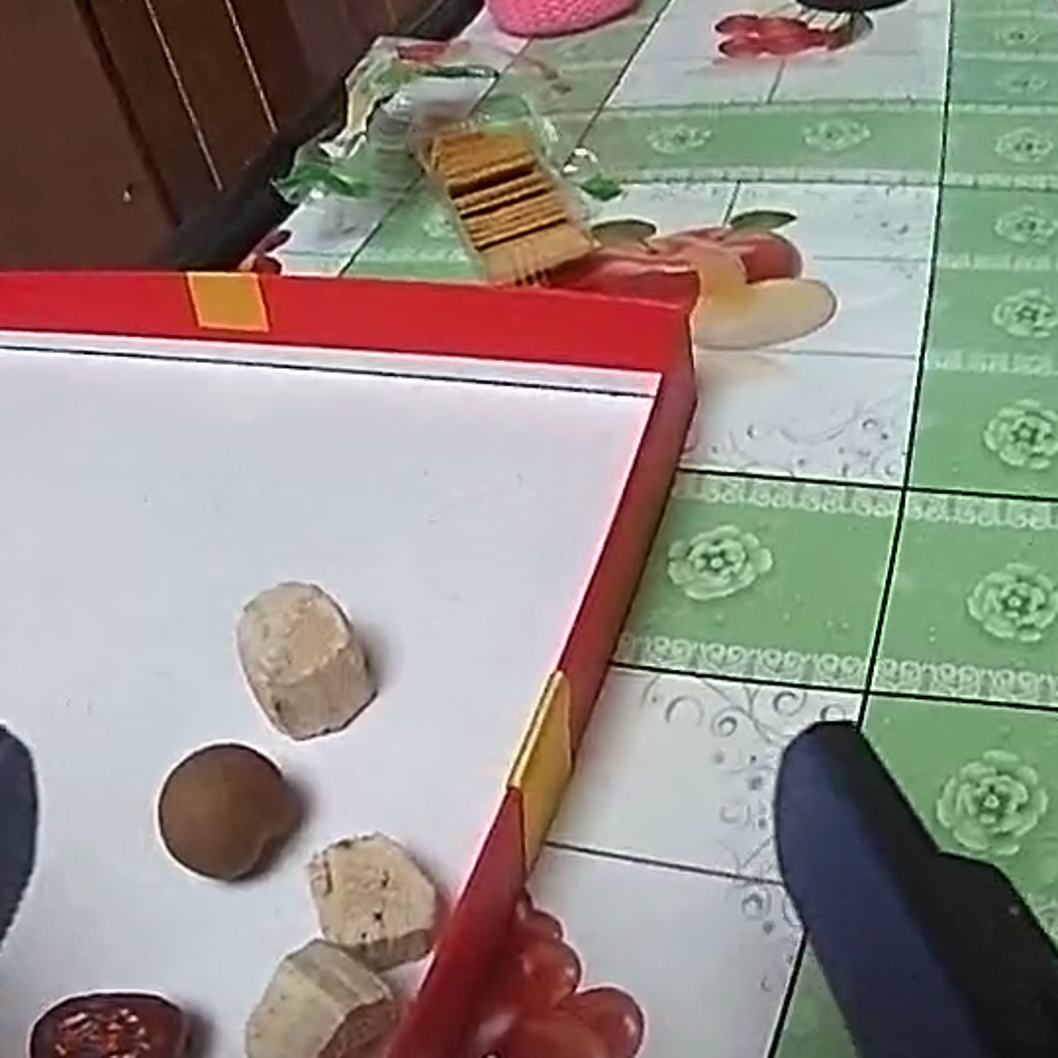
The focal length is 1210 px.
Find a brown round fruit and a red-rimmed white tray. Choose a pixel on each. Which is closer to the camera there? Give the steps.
Brown round fruit: pixel (222, 814), depth ≈ 20.7 cm
Red-rimmed white tray: pixel (48, 477), depth ≈ 33.1 cm
Comparison: 20.7 < 33.1
Answer: brown round fruit
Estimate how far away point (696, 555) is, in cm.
26.1
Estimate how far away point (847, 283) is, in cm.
32.5
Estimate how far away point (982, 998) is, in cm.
7.0
